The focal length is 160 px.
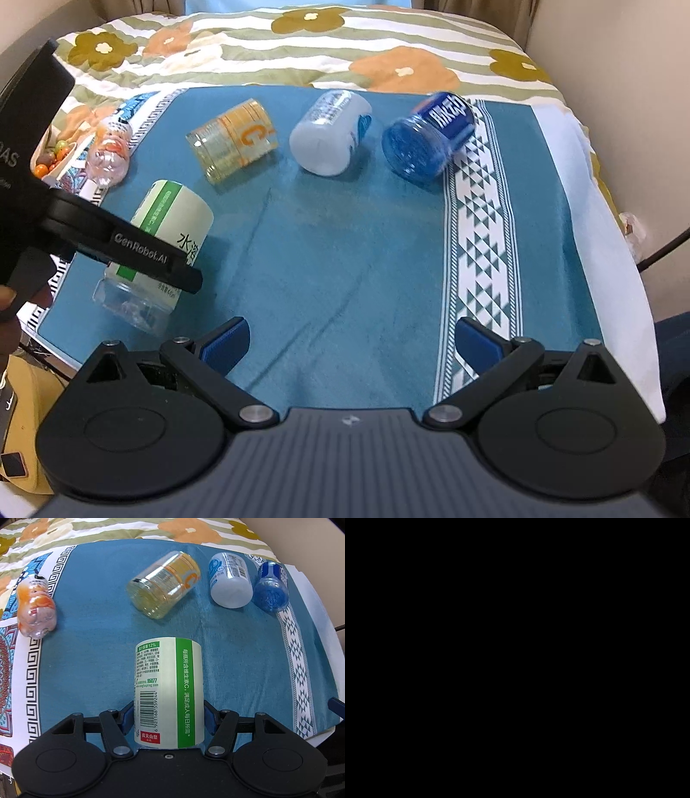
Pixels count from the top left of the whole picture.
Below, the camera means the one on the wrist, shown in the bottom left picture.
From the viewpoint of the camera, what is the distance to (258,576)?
0.224 metres

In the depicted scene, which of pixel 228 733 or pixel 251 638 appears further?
pixel 251 638

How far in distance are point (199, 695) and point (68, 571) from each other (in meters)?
0.295

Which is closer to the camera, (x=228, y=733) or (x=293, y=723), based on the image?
(x=228, y=733)

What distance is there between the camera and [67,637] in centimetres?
18.6

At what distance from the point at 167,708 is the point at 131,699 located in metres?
0.087

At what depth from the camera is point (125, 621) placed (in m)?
0.202

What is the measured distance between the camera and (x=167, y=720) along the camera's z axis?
10.7 cm

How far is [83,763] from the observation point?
0.157 ft

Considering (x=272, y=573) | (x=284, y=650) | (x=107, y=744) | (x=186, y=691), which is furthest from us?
(x=284, y=650)

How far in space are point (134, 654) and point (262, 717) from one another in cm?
15.5

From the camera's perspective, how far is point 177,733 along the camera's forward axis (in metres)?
0.106

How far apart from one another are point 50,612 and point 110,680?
0.397 feet

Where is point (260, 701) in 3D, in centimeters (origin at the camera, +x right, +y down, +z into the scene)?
(13.5, 5.0, 20.7)

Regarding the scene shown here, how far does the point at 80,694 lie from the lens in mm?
175

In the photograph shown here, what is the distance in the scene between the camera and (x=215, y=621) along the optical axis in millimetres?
220

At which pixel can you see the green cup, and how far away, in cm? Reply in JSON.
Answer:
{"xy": [169, 690], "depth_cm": 11.1}

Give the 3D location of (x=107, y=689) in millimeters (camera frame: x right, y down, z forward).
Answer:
(-75, 26, 181)
